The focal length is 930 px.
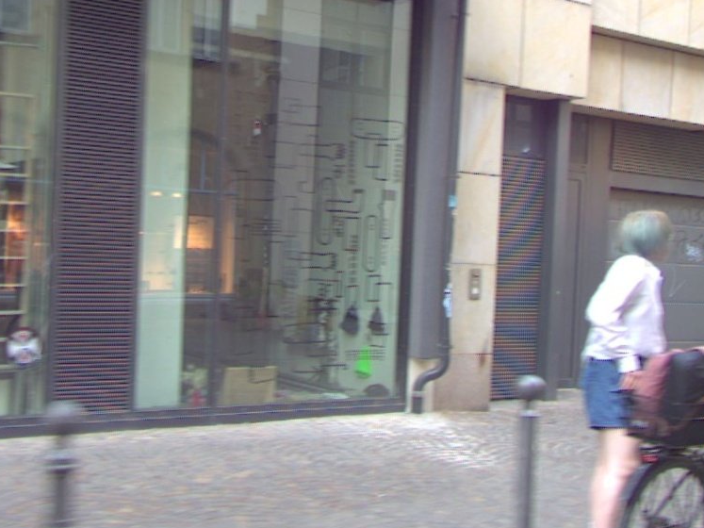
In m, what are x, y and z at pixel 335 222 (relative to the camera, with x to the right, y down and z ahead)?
(-0.19, -0.40, 9.63)

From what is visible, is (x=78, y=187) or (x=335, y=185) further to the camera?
(x=335, y=185)

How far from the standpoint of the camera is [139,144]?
24.6 feet

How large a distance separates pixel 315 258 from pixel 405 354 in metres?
1.61

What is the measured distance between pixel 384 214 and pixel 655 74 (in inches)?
167

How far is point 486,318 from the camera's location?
9577 mm

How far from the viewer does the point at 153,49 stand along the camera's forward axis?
24.7 feet

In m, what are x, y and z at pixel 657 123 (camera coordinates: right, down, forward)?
(3.66, -1.66, 12.30)

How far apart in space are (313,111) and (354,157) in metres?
0.93

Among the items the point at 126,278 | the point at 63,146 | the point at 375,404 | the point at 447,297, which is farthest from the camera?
the point at 447,297

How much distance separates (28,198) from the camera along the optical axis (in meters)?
6.59

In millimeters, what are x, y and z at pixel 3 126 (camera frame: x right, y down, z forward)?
(-2961, -1131, 7550)

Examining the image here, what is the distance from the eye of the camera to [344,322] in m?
9.50

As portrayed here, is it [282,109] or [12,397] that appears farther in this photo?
[282,109]

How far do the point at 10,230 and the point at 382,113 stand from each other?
406cm

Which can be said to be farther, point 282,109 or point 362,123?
point 282,109

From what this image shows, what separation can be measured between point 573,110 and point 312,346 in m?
4.12

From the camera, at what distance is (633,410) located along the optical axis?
4.24m

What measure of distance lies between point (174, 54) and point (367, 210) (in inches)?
100

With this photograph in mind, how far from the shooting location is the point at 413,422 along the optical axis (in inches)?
326

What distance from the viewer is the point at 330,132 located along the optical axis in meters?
9.85

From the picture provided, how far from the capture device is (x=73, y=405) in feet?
22.5

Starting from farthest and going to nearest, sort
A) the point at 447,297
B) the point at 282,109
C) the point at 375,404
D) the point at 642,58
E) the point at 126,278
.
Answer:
1. the point at 642,58
2. the point at 282,109
3. the point at 447,297
4. the point at 375,404
5. the point at 126,278
